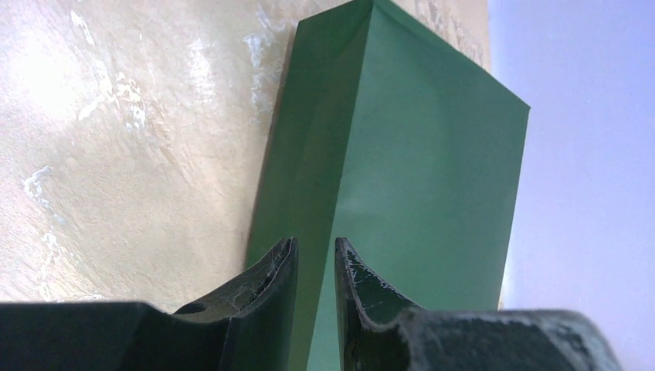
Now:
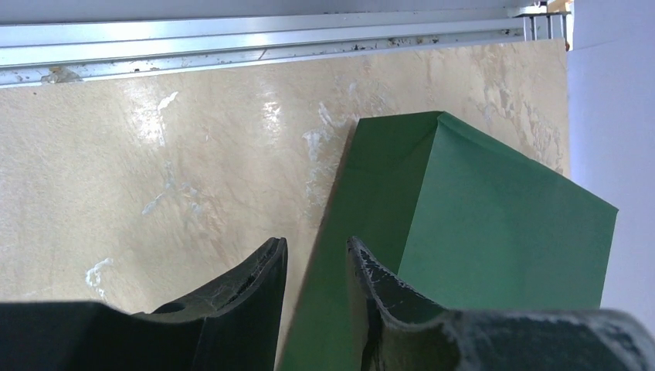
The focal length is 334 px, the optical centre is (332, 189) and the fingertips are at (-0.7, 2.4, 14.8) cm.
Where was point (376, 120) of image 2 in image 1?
[314, 18]
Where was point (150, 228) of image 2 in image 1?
[90, 134]
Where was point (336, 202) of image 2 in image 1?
[282, 109]
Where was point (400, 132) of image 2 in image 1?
[339, 23]
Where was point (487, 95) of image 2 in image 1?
[418, 7]
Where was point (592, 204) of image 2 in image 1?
[508, 98]
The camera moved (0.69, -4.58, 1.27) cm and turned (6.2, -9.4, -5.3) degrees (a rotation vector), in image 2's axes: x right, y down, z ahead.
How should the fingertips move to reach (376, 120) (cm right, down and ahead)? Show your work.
Same point in image 1: (314, 18)
Lens distortion: small
Without the rotation = (314, 18) rotated by (-6.2, 9.4, 5.3) degrees = (382, 62)
Shift in y = 62 - 120 = -58 px
Pixels from centre = 62 - 189 = -127 px
Depth = (focal length · move down - pixels from centre · move ahead) / shift = (334 · (-4.58) - (-127) · 1.27) / (-58) = (-1529.72 - (-161.29)) / (-58) = -1368.43 / (-58) = 23.6 cm
Right of the camera = (x - centre x) · depth / focal length = (376 - 332) · 23.6 / 334 = 3.1 cm
Down from the camera = (y - centre y) · depth / focal length = (120 - 189) · 23.6 / 334 = -4.9 cm
From the fingertips = (right, down, depth) - fingertips = (3.1, -4.9, 23.6) - (-0.7, 2.4, 14.8) = (3.8, -7.3, 8.8) cm
Is that point where the fingertips would close? no
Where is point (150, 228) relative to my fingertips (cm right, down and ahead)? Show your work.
Same point in image 1: (90, 134)
Lens distortion: small
Without the rotation = (90, 134) rotated by (-6.2, 9.4, 5.3) degrees = (172, 157)
Shift in y = 157 - 228 = -71 px
Pixels from centre = 157 - 189 = -32 px
Depth = (focal length · move down - pixels from centre · move ahead) / shift = (334 · (-4.58) - (-32) · 1.27) / (-71) = (-1529.72 - (-40.64)) / (-71) = -1489.08 / (-71) = 21.0 cm
Right of the camera ≈ -11.6 cm
Down from the camera ≈ 2.5 cm
From the fingertips = (right, down, depth) - fingertips = (-11.6, 2.5, 21.0) - (-0.7, 2.4, 14.8) = (-10.9, 0.1, 6.2) cm
Is that point where the fingertips would close? no
